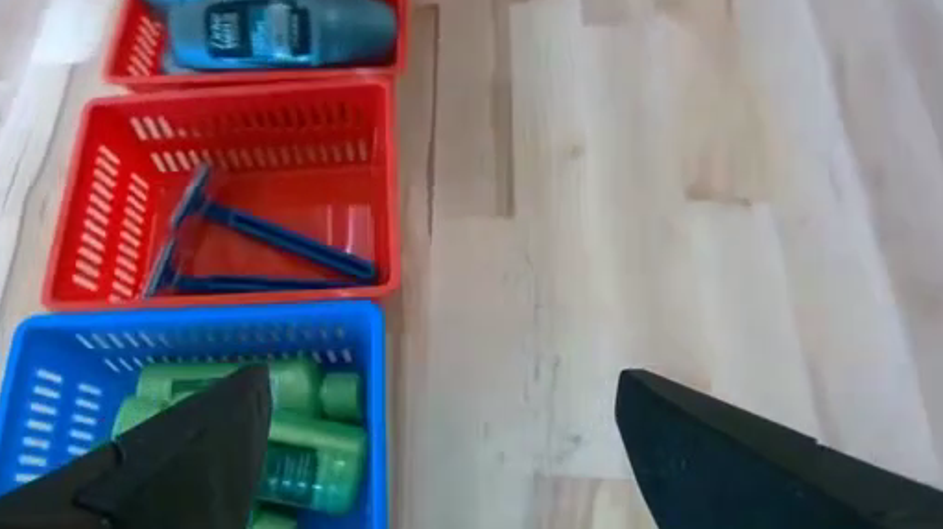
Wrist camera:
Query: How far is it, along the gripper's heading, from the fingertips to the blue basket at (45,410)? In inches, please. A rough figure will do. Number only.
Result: 5
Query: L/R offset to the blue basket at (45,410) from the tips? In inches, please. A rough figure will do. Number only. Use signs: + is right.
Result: -6
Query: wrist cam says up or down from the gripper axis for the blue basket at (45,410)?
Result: down
